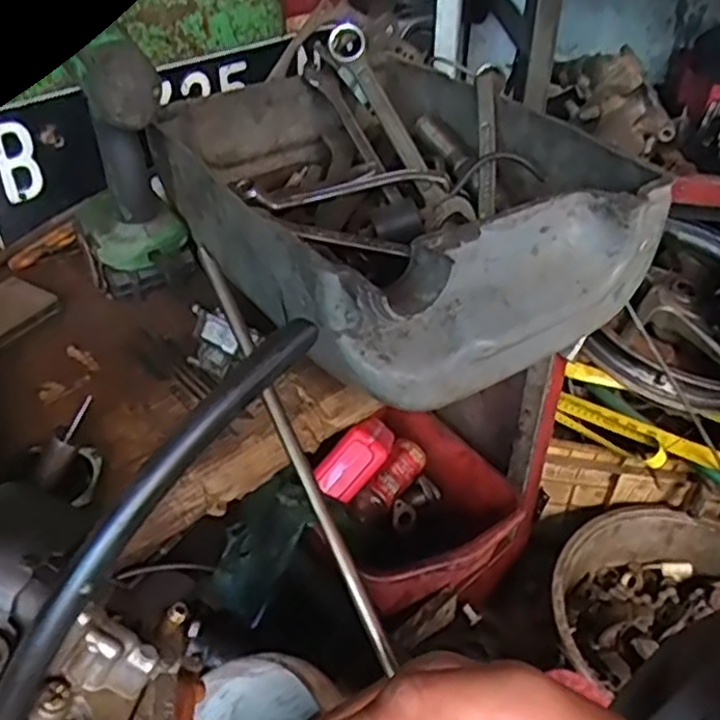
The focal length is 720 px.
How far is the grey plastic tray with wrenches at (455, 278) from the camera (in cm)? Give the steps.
Edges: (180, 214), (669, 181)
Physical size ≈ 41.7 cm
Size in the image = √((669 − 180)² + (214 − 181)²) = 490 px
Distance from the camera = focal length × physical size / size in the image = 720 × 41.7 / 490 = 61.3 cm
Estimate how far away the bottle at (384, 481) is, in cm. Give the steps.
Edges: (417, 444), (361, 521)
Physical size ≈ 13.1 cm
Size in the image = √((417 − 361)² + (521 − 444)²) = 95 px
Distance from the camera = focal length × physical size / size in the image = 720 × 13.1 / 95 = 99.3 cm
